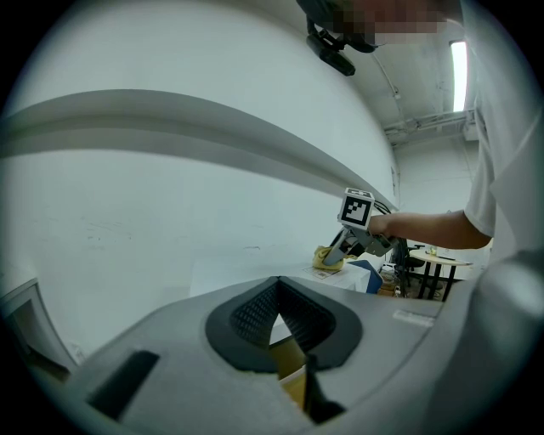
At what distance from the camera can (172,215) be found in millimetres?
404

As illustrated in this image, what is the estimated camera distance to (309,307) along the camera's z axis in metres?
0.07

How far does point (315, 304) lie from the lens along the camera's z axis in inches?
2.62

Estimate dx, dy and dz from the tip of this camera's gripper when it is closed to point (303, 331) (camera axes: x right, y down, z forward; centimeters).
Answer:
(1.3, 3.0, -3.7)

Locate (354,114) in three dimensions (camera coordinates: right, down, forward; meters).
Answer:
(0.893, -1.142, 1.060)

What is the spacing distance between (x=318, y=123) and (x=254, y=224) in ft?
2.42

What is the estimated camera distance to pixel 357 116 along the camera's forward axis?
1.11 m

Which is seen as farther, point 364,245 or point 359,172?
point 359,172

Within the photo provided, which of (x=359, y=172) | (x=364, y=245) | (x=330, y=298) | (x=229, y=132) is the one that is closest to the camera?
(x=330, y=298)

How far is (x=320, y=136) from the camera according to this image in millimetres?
685

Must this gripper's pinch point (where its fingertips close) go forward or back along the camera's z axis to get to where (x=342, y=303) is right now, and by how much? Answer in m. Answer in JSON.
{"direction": "back", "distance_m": 0.047}

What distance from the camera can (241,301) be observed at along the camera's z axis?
0.07m

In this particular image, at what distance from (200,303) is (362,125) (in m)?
1.95

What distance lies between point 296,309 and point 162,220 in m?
0.52

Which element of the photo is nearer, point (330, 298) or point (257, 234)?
point (330, 298)

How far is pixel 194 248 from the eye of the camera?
44.6 centimetres

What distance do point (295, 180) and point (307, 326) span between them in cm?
73.1

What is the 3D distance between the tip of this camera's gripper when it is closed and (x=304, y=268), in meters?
0.24

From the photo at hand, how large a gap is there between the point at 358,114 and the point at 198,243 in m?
2.01

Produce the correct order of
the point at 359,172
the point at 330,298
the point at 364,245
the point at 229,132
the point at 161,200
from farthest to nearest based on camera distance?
1. the point at 359,172
2. the point at 229,132
3. the point at 161,200
4. the point at 364,245
5. the point at 330,298

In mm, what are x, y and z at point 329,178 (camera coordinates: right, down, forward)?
(435, -296, 934)

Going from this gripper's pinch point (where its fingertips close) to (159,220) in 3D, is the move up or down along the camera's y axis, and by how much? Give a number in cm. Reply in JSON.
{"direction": "up", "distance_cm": 3.9}

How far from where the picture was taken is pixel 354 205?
0.772 ft

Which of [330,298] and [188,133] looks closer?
[330,298]

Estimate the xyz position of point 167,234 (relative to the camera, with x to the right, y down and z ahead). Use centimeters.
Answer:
(-39.4, 6.8, 39.2)

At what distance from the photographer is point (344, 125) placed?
35.00 inches

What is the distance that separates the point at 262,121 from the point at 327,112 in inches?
25.14
